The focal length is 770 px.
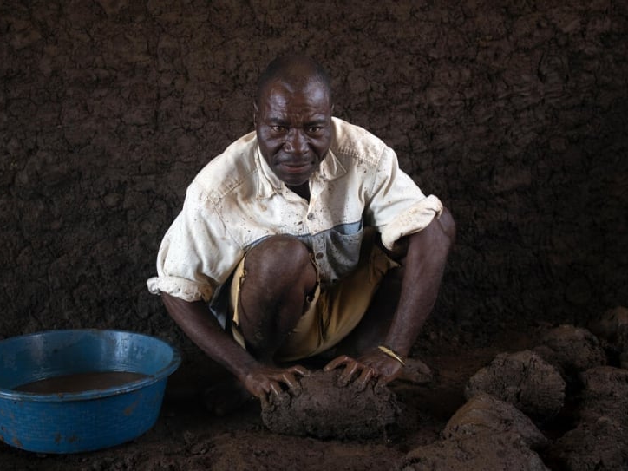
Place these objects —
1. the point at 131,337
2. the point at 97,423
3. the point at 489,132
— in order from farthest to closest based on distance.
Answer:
the point at 489,132 → the point at 131,337 → the point at 97,423

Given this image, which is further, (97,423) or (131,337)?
(131,337)

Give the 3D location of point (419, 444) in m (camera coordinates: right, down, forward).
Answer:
(0.29, 0.58, 2.13)

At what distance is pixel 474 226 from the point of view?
3.08m

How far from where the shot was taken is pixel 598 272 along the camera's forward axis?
316 cm

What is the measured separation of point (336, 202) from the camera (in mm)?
2344

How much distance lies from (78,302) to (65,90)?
787mm

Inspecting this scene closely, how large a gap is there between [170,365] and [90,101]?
1092 mm

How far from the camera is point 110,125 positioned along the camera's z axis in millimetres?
2807

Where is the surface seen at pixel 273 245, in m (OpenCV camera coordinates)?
(-0.12, 0.03, 2.20)

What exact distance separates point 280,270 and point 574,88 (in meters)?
1.56

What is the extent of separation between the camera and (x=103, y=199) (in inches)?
112

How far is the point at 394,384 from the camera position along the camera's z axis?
8.59ft

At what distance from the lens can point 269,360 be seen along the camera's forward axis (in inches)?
95.1

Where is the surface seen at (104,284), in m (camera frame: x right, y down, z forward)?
(-0.79, 0.18, 2.89)

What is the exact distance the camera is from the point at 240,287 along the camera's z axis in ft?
7.45

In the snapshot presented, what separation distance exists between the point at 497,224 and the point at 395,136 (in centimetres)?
55

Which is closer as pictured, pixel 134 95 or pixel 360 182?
pixel 360 182

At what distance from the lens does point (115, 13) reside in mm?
2757

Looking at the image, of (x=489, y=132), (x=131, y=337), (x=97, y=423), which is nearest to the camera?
(x=97, y=423)

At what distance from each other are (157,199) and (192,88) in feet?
1.43

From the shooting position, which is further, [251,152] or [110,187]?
[110,187]

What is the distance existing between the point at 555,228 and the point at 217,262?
1.52m
